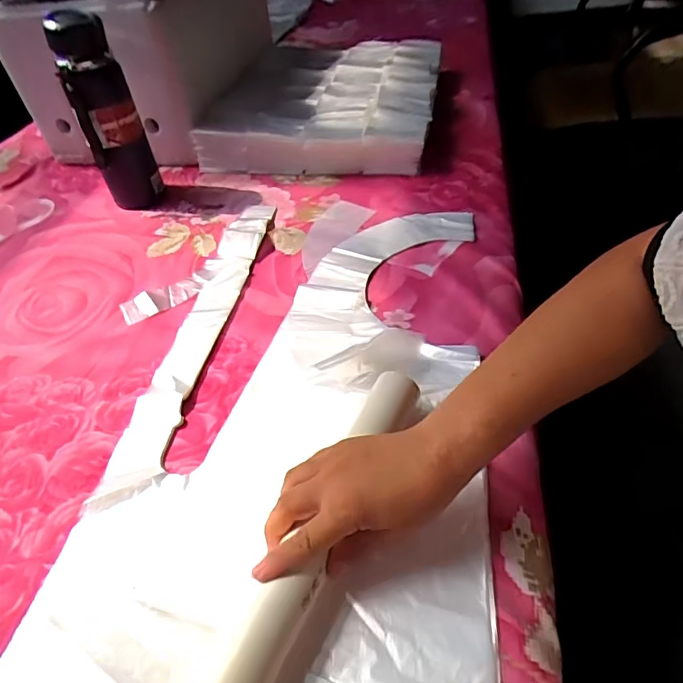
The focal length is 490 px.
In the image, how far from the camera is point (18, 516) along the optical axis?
1.270 ft

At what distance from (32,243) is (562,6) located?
1668 mm

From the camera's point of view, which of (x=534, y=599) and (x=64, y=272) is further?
(x=64, y=272)

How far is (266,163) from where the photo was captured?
0.75 metres

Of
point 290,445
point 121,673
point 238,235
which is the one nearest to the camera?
point 121,673

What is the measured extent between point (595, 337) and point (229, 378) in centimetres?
31.4

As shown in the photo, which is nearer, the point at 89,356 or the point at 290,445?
the point at 290,445

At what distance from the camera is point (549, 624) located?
0.32 m

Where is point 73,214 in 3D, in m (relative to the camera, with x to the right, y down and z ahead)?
(-0.381, -0.181, 0.697)

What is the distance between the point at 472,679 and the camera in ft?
0.97

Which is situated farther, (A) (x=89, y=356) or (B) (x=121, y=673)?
(A) (x=89, y=356)

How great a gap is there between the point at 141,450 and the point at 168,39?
1.892ft

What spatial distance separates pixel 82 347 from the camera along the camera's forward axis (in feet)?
1.69

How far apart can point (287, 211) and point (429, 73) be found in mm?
393

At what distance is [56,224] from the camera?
0.68 meters

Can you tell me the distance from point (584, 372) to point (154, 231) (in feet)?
1.81

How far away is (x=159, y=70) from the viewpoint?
676mm

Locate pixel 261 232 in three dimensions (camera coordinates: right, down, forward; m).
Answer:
(-0.101, -0.137, 0.622)

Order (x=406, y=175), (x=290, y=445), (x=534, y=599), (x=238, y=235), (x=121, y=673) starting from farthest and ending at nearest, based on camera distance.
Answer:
1. (x=406, y=175)
2. (x=238, y=235)
3. (x=290, y=445)
4. (x=534, y=599)
5. (x=121, y=673)

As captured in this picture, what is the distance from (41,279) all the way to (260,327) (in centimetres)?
29.1

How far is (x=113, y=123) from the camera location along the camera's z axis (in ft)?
2.00

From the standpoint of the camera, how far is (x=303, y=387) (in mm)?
464

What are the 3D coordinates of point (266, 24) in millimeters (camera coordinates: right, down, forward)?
(-138, -581, 899)
